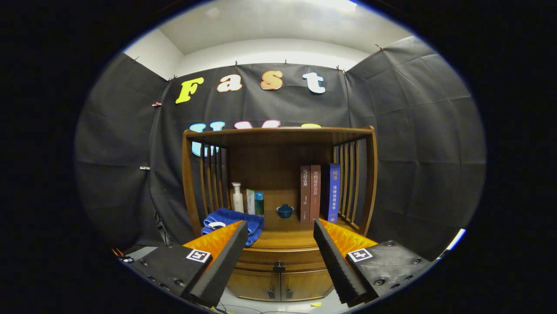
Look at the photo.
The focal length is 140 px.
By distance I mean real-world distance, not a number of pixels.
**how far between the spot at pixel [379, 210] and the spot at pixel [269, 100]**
128.8 cm

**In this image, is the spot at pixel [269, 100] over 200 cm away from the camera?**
no

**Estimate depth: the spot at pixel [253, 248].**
34.4 cm

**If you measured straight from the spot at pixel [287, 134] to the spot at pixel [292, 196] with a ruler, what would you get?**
40.9 cm

